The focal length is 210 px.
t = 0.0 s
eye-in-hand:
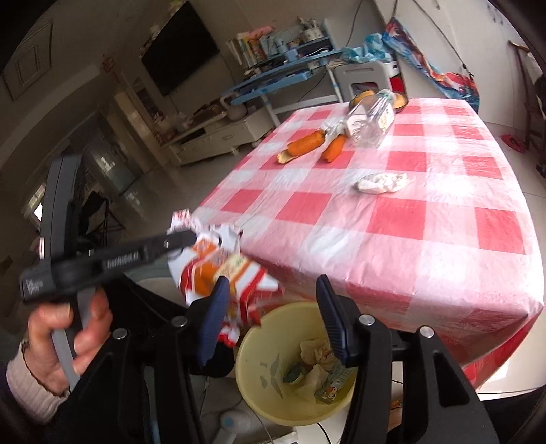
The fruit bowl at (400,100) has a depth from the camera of 31.0 cm.
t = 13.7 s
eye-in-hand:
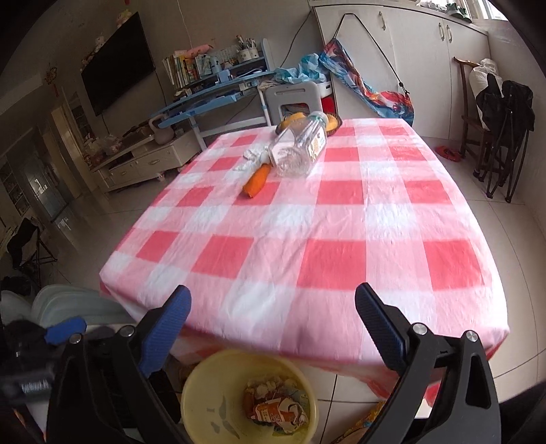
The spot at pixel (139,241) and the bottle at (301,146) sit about 26.5 cm from each other.
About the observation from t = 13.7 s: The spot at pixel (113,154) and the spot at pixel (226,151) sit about 208.5 cm from each other.
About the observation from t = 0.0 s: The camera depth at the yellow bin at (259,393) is 29.2 cm.
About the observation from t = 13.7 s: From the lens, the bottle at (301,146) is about 25.3 cm away.
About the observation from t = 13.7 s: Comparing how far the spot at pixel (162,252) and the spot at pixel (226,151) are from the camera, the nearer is the spot at pixel (162,252).
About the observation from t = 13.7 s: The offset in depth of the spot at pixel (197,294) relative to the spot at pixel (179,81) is -94.2 cm.
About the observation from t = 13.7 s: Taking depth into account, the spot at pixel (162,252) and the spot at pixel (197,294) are 9.5 cm apart.
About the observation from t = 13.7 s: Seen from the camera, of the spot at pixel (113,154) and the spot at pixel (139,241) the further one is the spot at pixel (113,154).
